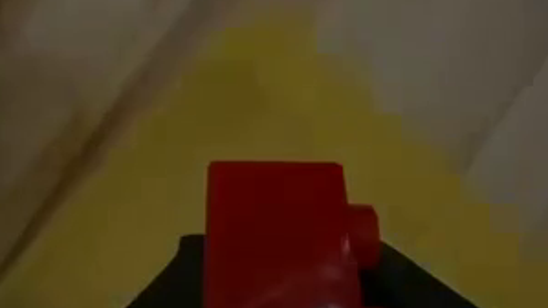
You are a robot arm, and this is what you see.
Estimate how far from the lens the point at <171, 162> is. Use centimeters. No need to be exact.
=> 24 cm from the camera.
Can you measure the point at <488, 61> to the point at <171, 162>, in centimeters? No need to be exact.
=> Looks like 15 cm.
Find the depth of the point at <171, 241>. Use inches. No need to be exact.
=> It's 9 in away.
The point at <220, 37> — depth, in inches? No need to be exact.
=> Somewhere near 9 in.
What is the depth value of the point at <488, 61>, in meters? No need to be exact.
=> 0.27 m from the camera.
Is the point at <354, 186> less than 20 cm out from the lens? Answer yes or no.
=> no
